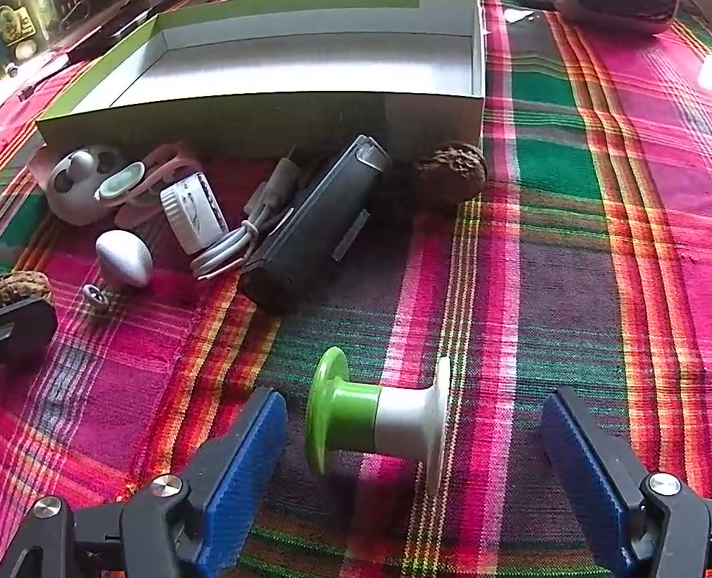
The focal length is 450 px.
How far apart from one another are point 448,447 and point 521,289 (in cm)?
6.0

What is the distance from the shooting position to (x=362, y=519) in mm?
106

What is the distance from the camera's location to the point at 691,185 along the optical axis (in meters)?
0.164

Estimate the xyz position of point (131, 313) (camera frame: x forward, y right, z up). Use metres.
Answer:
(0.154, -0.086, -0.009)

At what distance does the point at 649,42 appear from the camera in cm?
26.8

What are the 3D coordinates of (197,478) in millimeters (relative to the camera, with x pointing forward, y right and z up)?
(79, -32, -37)

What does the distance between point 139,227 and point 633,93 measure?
282 millimetres

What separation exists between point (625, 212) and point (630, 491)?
0.131m

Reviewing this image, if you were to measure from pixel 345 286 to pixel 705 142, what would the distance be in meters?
0.217

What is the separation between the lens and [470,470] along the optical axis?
0.361 feet

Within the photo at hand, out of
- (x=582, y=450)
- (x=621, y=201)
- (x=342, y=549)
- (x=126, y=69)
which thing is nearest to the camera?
(x=582, y=450)

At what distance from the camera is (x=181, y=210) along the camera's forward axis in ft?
0.486

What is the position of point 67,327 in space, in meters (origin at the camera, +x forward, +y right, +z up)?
(0.154, -0.119, -0.016)

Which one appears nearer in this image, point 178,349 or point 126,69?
point 178,349

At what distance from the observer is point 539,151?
0.595 ft

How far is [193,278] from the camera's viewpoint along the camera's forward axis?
0.526ft

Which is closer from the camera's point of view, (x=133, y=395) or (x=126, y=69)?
(x=133, y=395)

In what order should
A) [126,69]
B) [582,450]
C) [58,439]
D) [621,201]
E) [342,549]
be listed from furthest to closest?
[126,69] → [621,201] → [58,439] → [342,549] → [582,450]

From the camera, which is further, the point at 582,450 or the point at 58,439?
the point at 58,439

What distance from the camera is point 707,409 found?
4.17 inches

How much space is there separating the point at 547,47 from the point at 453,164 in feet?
0.603

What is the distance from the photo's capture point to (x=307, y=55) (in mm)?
257

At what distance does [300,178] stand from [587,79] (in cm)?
18.8
